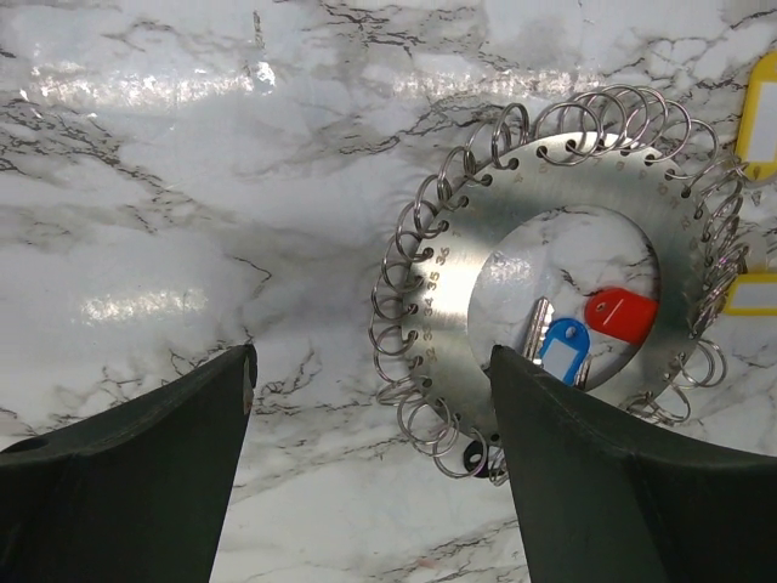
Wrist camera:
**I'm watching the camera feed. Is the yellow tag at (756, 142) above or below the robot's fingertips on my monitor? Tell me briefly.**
In the photo, the yellow tag at (756, 142) is above the robot's fingertips.

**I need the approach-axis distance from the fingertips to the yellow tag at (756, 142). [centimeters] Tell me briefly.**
Roughly 8.9 cm ahead of the tips.

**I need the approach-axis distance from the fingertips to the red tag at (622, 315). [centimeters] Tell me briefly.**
Roughly 4.5 cm ahead of the tips.

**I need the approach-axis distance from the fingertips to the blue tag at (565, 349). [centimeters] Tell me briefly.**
Roughly 3.4 cm ahead of the tips.

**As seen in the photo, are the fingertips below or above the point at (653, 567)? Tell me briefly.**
The fingertips appear above the point at (653, 567) in the photo.

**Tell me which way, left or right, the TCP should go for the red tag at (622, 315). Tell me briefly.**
Right.

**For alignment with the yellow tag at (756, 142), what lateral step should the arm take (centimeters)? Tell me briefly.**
About 15.4 cm right, I think.

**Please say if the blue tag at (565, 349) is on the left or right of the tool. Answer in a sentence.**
I'm going with right.

